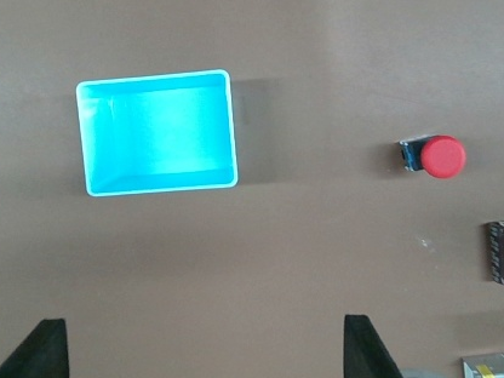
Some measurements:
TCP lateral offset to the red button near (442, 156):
7.5 inches right
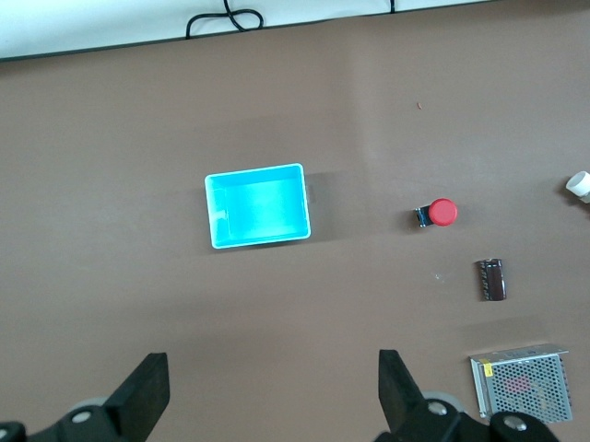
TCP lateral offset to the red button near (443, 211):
8.2 inches right
